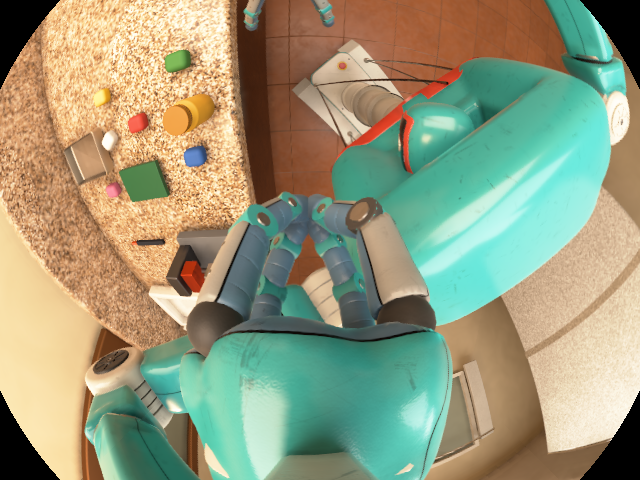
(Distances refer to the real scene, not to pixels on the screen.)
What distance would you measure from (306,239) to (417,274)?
182.6 centimetres

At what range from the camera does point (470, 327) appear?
203.8 centimetres

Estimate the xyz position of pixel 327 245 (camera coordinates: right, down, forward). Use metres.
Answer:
(0.004, 0.003, 0.117)

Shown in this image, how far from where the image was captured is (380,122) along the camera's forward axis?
329 mm

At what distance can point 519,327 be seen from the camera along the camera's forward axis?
110.3 cm

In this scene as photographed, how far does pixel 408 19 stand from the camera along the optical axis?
0.673 metres

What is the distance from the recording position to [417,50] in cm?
81.9

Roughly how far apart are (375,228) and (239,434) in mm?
64

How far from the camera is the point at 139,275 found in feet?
2.225

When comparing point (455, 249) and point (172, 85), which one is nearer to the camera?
point (455, 249)

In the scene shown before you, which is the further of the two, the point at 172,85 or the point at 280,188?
the point at 280,188

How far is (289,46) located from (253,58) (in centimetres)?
40.5

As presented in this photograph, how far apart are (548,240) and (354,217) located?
0.273 metres

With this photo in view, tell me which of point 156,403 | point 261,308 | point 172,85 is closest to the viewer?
point 261,308

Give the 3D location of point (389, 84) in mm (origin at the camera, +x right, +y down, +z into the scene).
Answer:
(378, -845, 901)

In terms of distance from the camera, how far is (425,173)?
0.588 ft

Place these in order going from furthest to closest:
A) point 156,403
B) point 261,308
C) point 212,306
point 156,403, point 261,308, point 212,306

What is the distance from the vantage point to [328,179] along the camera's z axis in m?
1.468

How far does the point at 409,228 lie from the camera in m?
0.169

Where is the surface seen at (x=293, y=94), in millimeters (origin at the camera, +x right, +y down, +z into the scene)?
(-154, -845, 1033)

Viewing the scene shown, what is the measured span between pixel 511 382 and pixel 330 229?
318.2 centimetres

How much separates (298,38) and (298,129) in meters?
0.580

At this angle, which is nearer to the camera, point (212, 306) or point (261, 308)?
point (212, 306)
